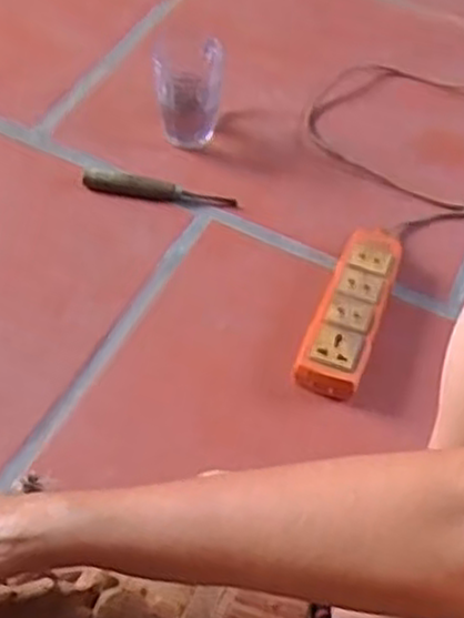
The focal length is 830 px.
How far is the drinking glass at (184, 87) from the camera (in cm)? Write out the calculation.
Edges: (188, 37), (188, 149)
Real size ≈ 13.0 cm
Size in pixels = 149 - 37 = 112 px
Depth = focal length · real size / size in pixels = 830 · 13.0 / 112 = 96.3 cm
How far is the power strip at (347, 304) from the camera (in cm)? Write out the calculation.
Edges: (380, 230), (319, 394)
Real size ≈ 17.7 cm
Size in pixels = √((380 - 319)² + (394 - 230)²) = 175 px
Depth = focal length · real size / size in pixels = 830 · 17.7 / 175 = 83.9 cm
